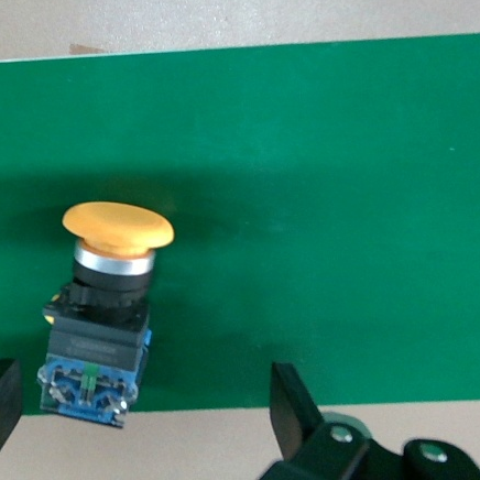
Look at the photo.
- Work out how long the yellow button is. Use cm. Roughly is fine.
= 4
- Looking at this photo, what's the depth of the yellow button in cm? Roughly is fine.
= 14
